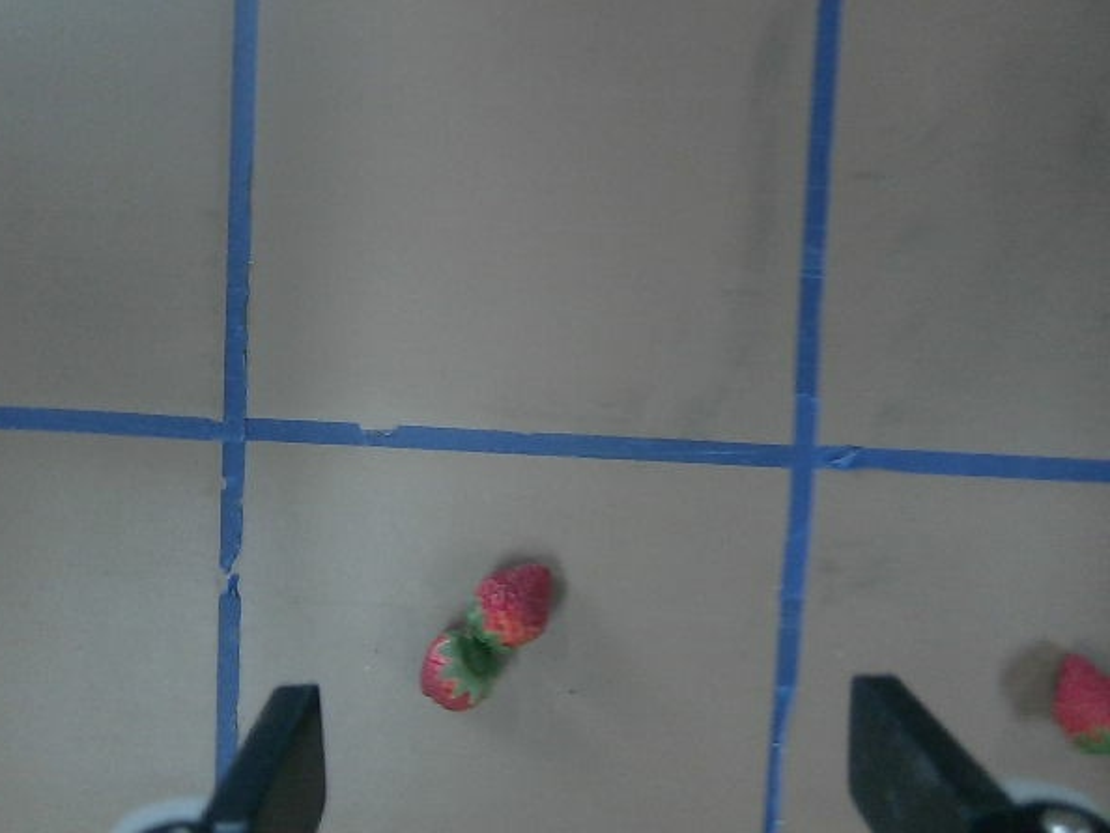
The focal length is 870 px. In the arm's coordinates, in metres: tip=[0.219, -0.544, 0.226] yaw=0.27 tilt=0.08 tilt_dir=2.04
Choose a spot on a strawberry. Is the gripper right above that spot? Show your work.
Strawberry: at (1082, 688)
Where the gripper would land: (557, 512)
Gap right in the image ~ 0.215 m
Gap up in the image ~ -0.075 m
Image right, in the arm's axes = (cos(yaw), sin(yaw)) = (cos(0.27), sin(0.27)) = (0.964, 0.267)
Image up, in the arm's axes = (-sin(yaw), cos(yaw)) = (-0.267, 0.964)
Move = gap right * image right + gap up * image up = 0.215 * (0.964, 0.267) + (-0.075) * (-0.267, 0.964) = (0.227, -0.015) m
Target = tip + move = (0.219, -0.544) + (0.227, -0.015) = (0.446, -0.559) m
Length of the move = sqrt(0.227**2 + (-0.015)**2) = 0.227 m
Lined up (within 0.02 m)? 0.227 >= 0.02, so no
